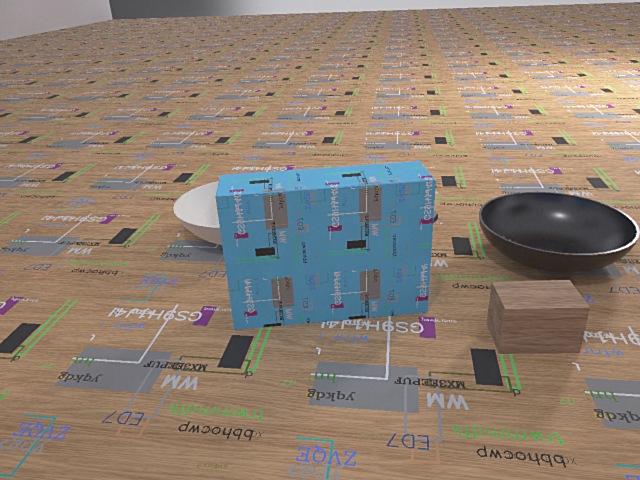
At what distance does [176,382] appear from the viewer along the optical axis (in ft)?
1.704

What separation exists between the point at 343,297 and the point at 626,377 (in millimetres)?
284

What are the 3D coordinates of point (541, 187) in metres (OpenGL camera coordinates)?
(0.385, 0.091, -0.924)

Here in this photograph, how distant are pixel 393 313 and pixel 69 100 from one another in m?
1.564

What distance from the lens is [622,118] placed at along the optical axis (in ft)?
4.238

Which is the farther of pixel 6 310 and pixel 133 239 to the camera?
pixel 133 239

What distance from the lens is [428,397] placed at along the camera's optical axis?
488mm

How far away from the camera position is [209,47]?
2.853 meters

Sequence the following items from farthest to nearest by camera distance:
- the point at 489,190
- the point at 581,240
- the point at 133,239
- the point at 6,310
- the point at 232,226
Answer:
the point at 489,190, the point at 133,239, the point at 581,240, the point at 6,310, the point at 232,226

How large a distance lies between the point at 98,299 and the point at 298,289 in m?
0.266

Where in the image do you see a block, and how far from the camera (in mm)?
(536,317), 516 mm

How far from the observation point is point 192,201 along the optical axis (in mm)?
824

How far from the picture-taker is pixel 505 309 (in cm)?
51.3

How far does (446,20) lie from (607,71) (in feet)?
6.752

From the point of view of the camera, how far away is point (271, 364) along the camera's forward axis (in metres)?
0.537

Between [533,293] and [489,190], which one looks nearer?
[533,293]

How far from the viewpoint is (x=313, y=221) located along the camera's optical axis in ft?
1.772

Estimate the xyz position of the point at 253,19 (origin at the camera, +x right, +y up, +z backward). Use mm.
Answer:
(-550, 1822, -4391)

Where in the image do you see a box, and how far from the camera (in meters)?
[327, 243], 0.553 meters
